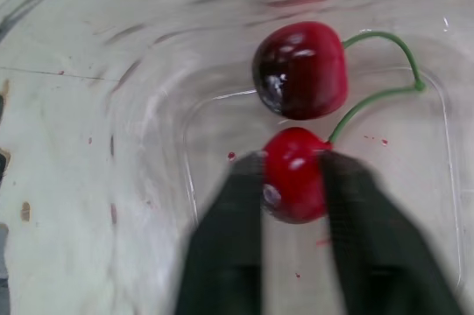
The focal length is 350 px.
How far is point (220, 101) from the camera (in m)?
0.125
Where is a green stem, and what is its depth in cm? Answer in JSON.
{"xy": [419, 87], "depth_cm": 12.2}
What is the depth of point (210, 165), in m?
0.129
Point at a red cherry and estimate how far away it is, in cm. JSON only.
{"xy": [300, 78], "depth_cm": 10.2}
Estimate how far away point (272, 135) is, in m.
0.126
